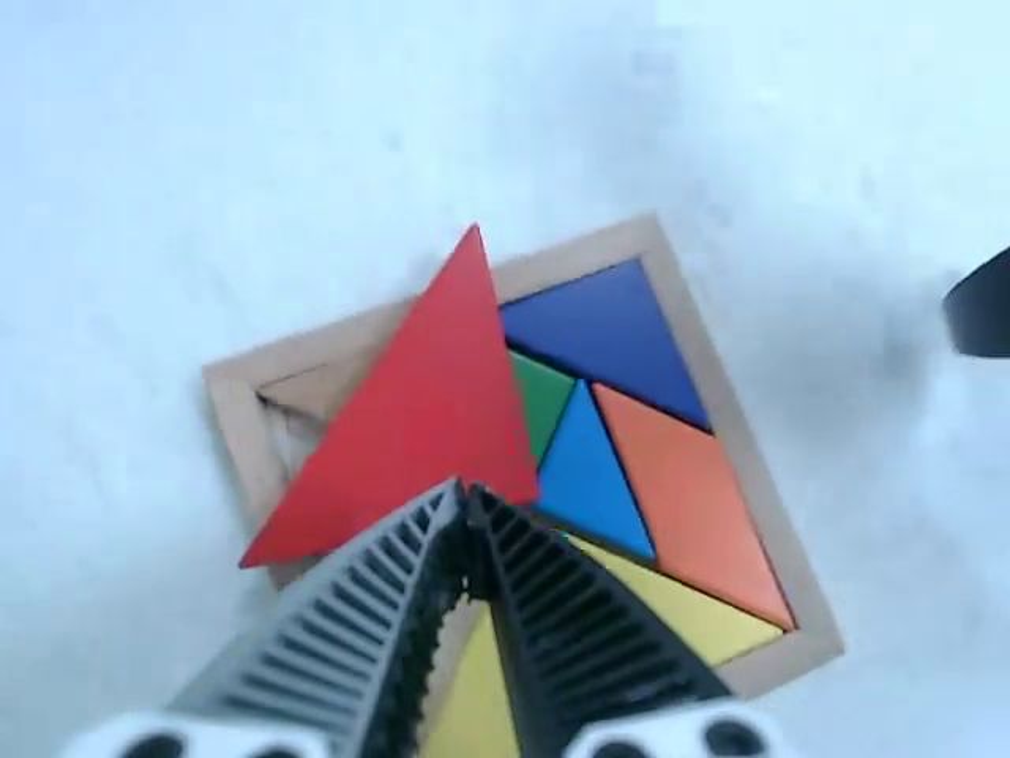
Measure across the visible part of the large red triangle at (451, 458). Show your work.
Actual size: about 4.6 cm
Edge pixels: (354, 392), (515, 503)
Size in the image = sqrt((515 - 354)^2 + (503 - 392)^2) = 196 px
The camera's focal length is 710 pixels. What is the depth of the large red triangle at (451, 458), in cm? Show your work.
Distance = focal length * actual size / size in the image = 710 * 4.6 / 196 = 16.7 cm
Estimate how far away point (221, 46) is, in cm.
19.7
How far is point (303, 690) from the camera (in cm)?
8.1
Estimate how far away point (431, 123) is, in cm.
19.8
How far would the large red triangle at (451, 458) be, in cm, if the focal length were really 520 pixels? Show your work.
Distance = focal length * actual size / size in the image = 520 * 4.6 / 196 = 12.2 cm
